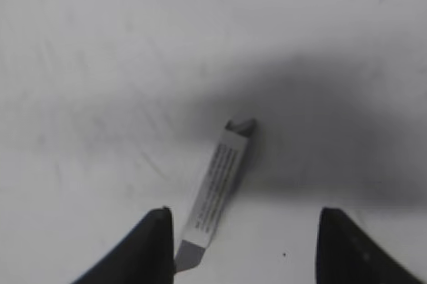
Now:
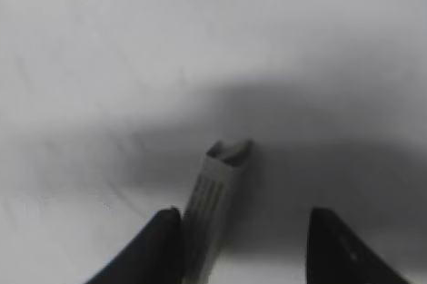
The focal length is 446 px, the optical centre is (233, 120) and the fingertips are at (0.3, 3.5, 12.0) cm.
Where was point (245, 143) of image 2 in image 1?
[251, 122]
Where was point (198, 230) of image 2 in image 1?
[217, 187]
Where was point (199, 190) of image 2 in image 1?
[219, 156]
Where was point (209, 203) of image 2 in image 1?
[226, 165]
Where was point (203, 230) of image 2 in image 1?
[220, 187]
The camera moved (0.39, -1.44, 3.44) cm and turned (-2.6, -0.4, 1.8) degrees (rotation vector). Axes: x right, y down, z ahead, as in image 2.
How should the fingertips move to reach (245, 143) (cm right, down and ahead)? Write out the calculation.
Same point in image 1: (251, 122)
Lens distortion: small
With the camera's turn undone = (251, 122) rotated by (2.6, 0.4, -1.8) degrees = (254, 101)
Shift in y = 101 - 143 = -42 px
Pixels from centre = 101 - 120 = -19 px
Depth = (focal length * move down - pixels from centre * move ahead) / shift = (446 * (-1.44) - (-19) * 3.44) / (-42) = (-642.24 - (-65.36)) / (-42) = -576.88 / (-42) = 13.7 cm
Right of the camera = (x - centre x) * depth / focal length = (245 - 233) * 13.7 / 446 = 0.4 cm
Down from the camera = (y - centre y) * depth / focal length = (143 - 120) * 13.7 / 446 = 0.7 cm
From the fingertips = (right, down, depth) - fingertips = (0.4, 0.7, 13.7) - (0.3, 3.5, 12.0) = (0.1, -2.8, 1.7) cm
Would closing now pinch that exact spot? no
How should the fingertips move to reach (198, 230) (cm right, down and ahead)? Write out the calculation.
Same point in image 1: (217, 187)
Lens distortion: small
With the camera's turn undone = (217, 187) rotated by (2.6, 0.4, -1.8) degrees = (222, 167)
Shift in y = 167 - 230 = -63 px
Pixels from centre = 167 - 120 = 47 px
Depth = (focal length * move down - pixels from centre * move ahead) / shift = (446 * (-1.44) - 47 * 3.44) / (-63) = (-642.24 - 161.68) / (-63) = -803.92 / (-63) = 12.8 cm
Right of the camera = (x - centre x) * depth / focal length = (198 - 233) * 12.8 / 446 = -1.0 cm
Down from the camera = (y - centre y) * depth / focal length = (230 - 120) * 12.8 / 446 = 3.2 cm
From the fingertips = (right, down, depth) - fingertips = (-1.0, 3.2, 12.8) - (0.3, 3.5, 12.0) = (-1.3, -0.3, 0.8) cm
Would closing now pinch that exact spot? maybe
